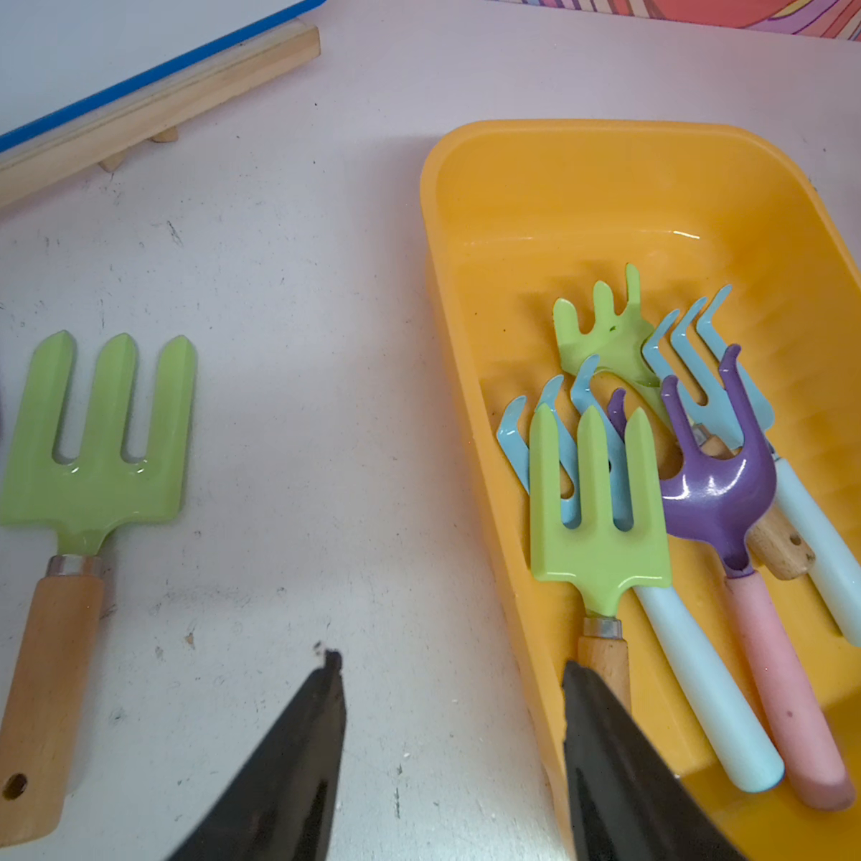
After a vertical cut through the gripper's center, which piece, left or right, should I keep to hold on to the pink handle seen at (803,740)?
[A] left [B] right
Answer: [B]
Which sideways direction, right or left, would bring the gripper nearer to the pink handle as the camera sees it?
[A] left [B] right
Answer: [B]
